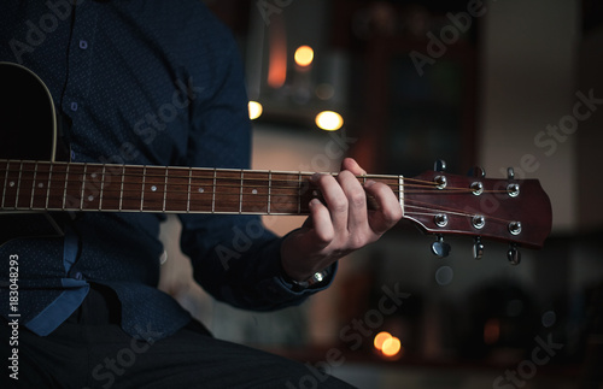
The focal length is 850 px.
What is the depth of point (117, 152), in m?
1.166
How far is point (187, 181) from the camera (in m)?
1.050
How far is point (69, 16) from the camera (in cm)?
115.5
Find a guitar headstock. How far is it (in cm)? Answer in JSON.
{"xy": [479, 210], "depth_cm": 102.2}
